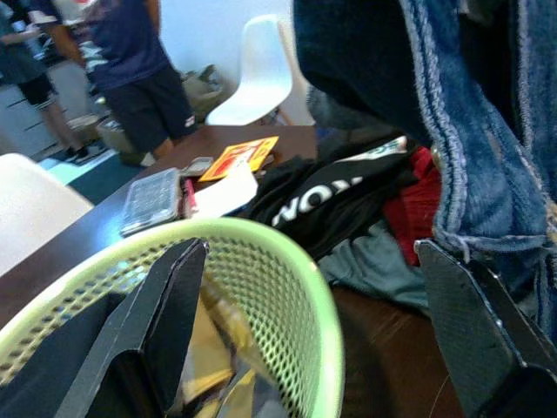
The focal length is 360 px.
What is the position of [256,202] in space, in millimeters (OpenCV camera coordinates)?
(-32, -6, 449)

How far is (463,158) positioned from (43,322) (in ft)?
1.265

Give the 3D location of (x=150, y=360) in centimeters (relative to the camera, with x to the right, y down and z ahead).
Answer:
(-2.5, 2.9, 6.8)

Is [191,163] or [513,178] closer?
[513,178]

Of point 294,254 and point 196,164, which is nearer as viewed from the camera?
point 294,254

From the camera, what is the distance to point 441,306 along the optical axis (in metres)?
0.093

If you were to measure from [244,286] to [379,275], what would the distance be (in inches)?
4.76

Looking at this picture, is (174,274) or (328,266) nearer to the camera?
(174,274)

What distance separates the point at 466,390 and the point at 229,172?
0.565 metres

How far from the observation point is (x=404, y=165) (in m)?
0.356

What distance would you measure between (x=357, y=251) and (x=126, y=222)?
37.0 cm

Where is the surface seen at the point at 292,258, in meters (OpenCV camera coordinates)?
(0.008, 0.037, 0.258)

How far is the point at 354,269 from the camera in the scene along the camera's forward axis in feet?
1.104

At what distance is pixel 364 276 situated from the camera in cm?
32.7

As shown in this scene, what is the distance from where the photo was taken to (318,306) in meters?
0.209

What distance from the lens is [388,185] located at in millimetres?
353

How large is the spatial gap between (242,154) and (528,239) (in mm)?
584

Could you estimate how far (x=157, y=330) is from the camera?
70 mm

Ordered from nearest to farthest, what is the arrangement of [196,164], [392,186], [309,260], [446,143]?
[446,143]
[309,260]
[392,186]
[196,164]

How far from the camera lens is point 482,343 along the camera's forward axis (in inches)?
2.89

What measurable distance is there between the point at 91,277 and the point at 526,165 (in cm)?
35.8

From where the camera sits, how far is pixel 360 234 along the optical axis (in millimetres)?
354

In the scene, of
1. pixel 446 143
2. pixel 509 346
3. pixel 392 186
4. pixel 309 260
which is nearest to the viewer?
pixel 509 346
